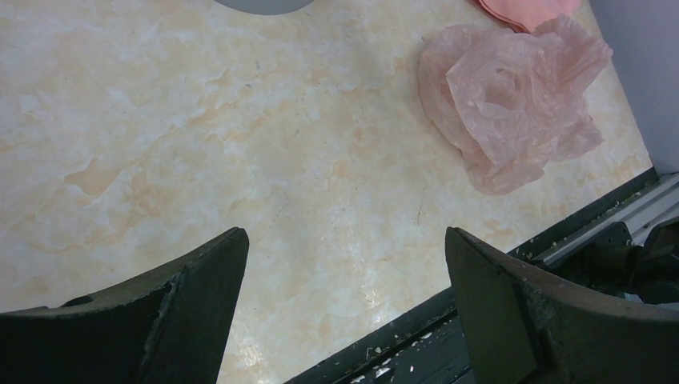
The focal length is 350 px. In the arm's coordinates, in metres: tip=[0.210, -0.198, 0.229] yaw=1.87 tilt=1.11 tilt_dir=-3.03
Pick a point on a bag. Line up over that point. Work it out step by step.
Bag: pixel (516, 100)
Where the gripper would land: (268, 252)
Gap right in the picture ≈ 0.255 m
Gap up in the picture ≈ 0.171 m
Picture right, in the arm's axes = (cos(yaw), sin(yaw)) = (cos(1.87), sin(1.87)) = (-0.295, 0.956)
Picture up, in the arm's axes = (-sin(yaw), cos(yaw)) = (-0.956, -0.295)
Move = gap right · picture right + gap up · picture up = 0.255 · (-0.295, 0.956) + 0.171 · (-0.956, -0.295) = (-0.239, 0.193) m
New position = tip + move = (0.210, -0.198) + (-0.239, 0.193) = (-0.029, -0.005) m
Length of the move = √((-0.239)² + 0.193²) = 0.307 m
Lined up before the move (within 0.02 m)? 0.307 ≥ 0.02, so no
